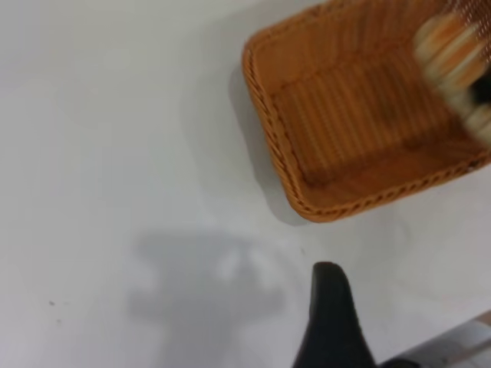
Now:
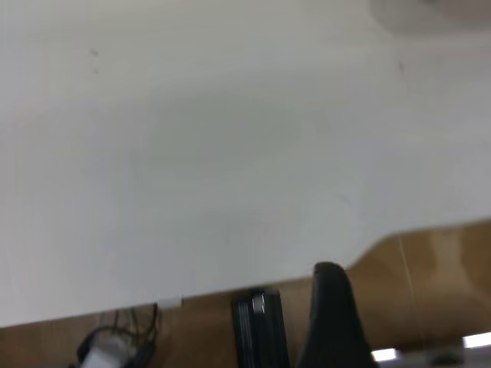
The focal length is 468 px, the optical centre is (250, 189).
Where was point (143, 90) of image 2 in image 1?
[93, 325]
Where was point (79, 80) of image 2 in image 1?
[36, 330]
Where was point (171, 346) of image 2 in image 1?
out of view
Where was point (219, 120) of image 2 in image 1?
[163, 334]
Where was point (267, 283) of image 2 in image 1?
out of view
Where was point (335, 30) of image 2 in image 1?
[241, 232]
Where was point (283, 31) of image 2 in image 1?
[199, 243]
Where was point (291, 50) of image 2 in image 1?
[209, 258]
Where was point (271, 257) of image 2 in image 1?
out of view
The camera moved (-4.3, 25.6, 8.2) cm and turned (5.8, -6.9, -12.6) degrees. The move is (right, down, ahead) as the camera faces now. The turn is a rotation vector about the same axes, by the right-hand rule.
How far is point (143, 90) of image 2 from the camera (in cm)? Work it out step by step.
Same point in image 1: (93, 325)
Lens distortion: small
Corrected for the turn = (93, 325) rotated by (-5.8, 6.9, 12.6) degrees = (119, 340)
Disparity in y = 340 - 90 = 250 px
Pixels from centre = 340 - 189 = 151 px
Depth = (focal length * move down - pixels from centre * move ahead) / disparity = (468 * 25.6 - 151 * 8.2) / 250 = (11980.8 - 1238.2) / 250 = 10742.6 / 250 = 43.0 cm
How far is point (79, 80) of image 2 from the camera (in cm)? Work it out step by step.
Same point in image 1: (36, 330)
Lens distortion: small
Corrected for the turn = (36, 330) rotated by (-5.8, 6.9, 12.6) degrees = (66, 331)
Disparity in y = 331 - 80 = 251 px
Pixels from centre = 331 - 189 = 142 px
Depth = (focal length * move down - pixels from centre * move ahead) / disparity = (468 * 25.6 - 142 * 8.2) / 251 = (11980.8 - 1164.4) / 251 = 10816.4 / 251 = 43.1 cm
